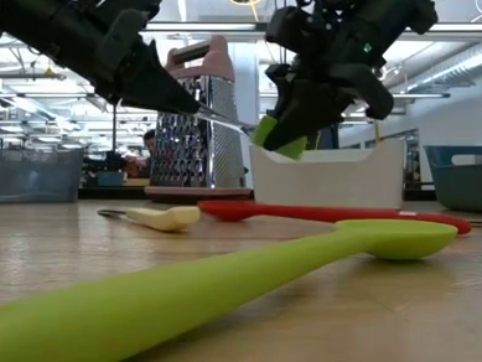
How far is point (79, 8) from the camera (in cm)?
37.2
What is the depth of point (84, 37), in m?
0.367
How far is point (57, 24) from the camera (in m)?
0.364
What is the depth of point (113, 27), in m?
0.306
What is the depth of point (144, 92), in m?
0.372
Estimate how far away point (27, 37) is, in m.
0.373
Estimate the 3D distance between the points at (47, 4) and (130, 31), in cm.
10.9
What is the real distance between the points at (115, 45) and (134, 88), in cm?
6.7
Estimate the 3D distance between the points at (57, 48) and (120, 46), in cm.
9.2
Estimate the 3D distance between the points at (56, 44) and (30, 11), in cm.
3.5
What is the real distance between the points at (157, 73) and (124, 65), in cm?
3.7
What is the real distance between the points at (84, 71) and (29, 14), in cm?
6.8
